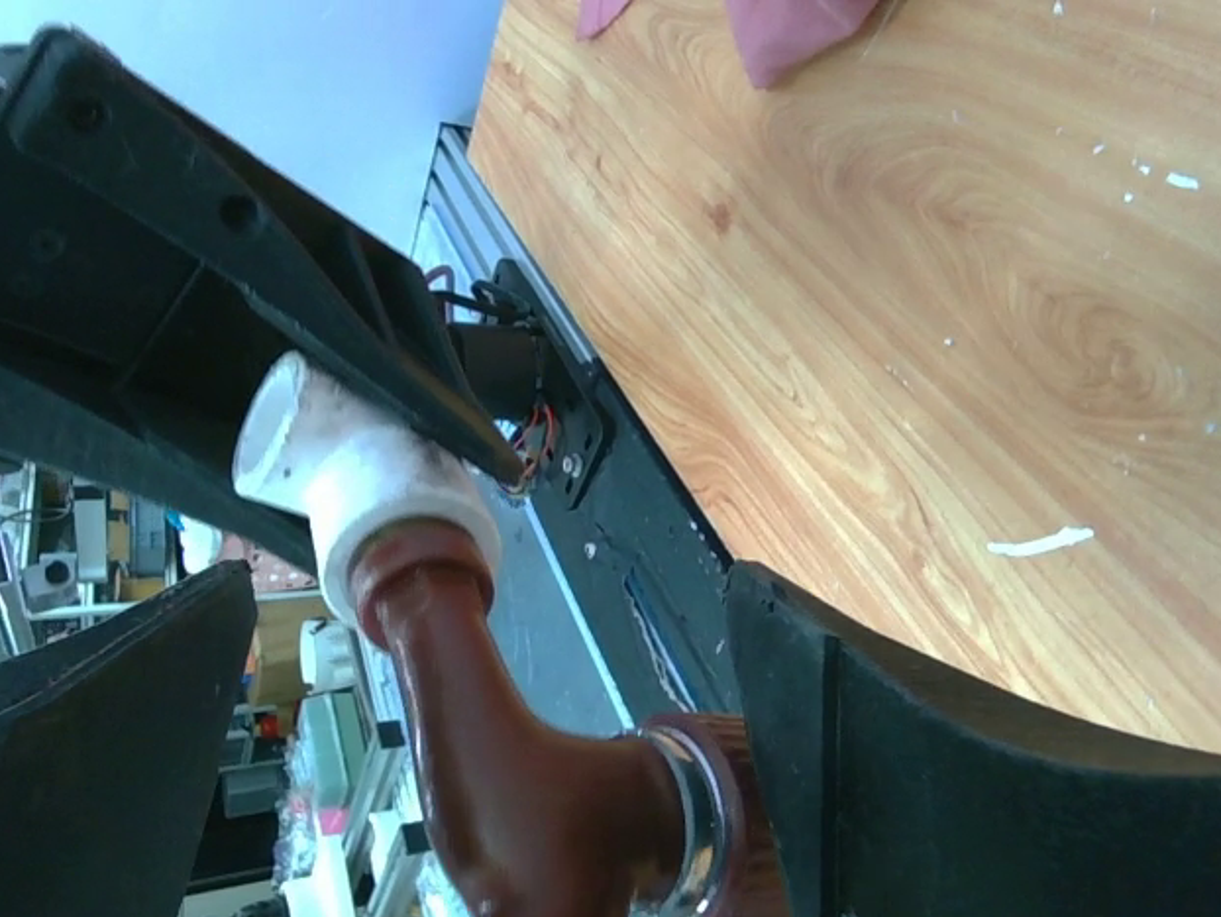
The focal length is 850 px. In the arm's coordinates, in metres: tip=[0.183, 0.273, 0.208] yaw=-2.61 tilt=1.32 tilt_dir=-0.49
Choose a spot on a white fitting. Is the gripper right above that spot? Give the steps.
White fitting: at (336, 462)
Where the gripper would land: (1124, 568)
Error right in the picture ~ -0.035 m
Error up in the picture ~ 0.023 m
Picture right, in the arm's axes = (cos(yaw), sin(yaw)) = (cos(-2.61), sin(-2.61)) = (-0.862, -0.507)
Picture up, in the arm's axes = (-sin(yaw), cos(yaw)) = (0.507, -0.862)
Move = error right * picture right + error up * picture up = -0.035 * (-0.862, -0.507) + 0.023 * (0.507, -0.862) = (0.042, -0.002) m
Goal = tip + move = (0.183, 0.273) + (0.042, -0.002) = (0.225, 0.271) m
Distance to move = sqrt(0.042**2 + (-0.002)**2) = 0.042 m
Lined up (within 0.02 m)? 0.042 >= 0.02, so no
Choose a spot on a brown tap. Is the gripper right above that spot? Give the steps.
Brown tap: at (589, 829)
Where the gripper would land: (1124, 568)
Error right in the picture ~ 0.030 m (measured in the arm's xy plane; from this camera angle, the point appears left of the landing spot)
Error up in the picture ~ -0.035 m
Picture right, in the arm's axes = (cos(yaw), sin(yaw)) = (cos(-2.61), sin(-2.61)) = (-0.862, -0.507)
Picture up, in the arm's axes = (-sin(yaw), cos(yaw)) = (0.507, -0.862)
Move = error right * picture right + error up * picture up = 0.030 * (-0.862, -0.507) + (-0.035) * (0.507, -0.862) = (-0.044, 0.015) m
Goal = tip + move = (0.183, 0.273) + (-0.044, 0.015) = (0.139, 0.288) m
Distance to move = sqrt((-0.044)**2 + 0.015**2) = 0.046 m
Lined up (within 0.02 m)? 0.046 >= 0.02, so no
